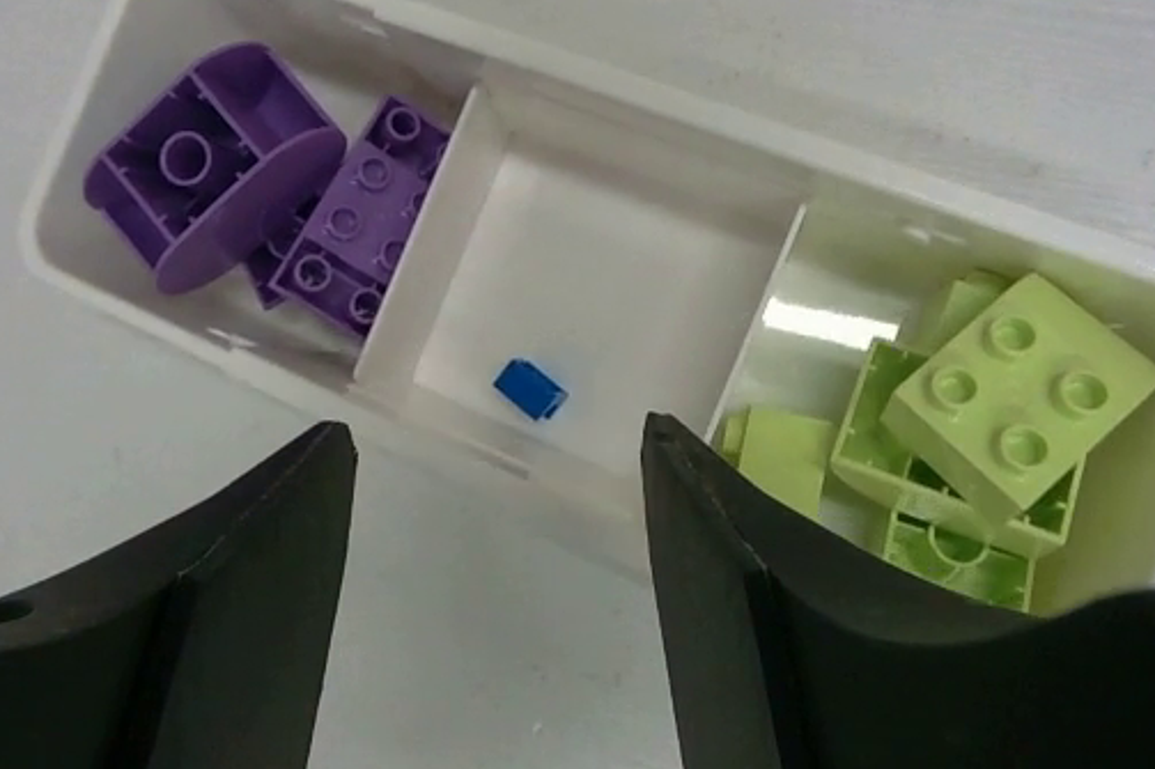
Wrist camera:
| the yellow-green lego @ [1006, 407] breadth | 4.3 centimeters |
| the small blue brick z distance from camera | 24.3 centimeters |
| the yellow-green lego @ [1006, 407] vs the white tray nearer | The yellow-green lego |
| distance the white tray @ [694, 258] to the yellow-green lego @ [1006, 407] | 9.6 centimeters |
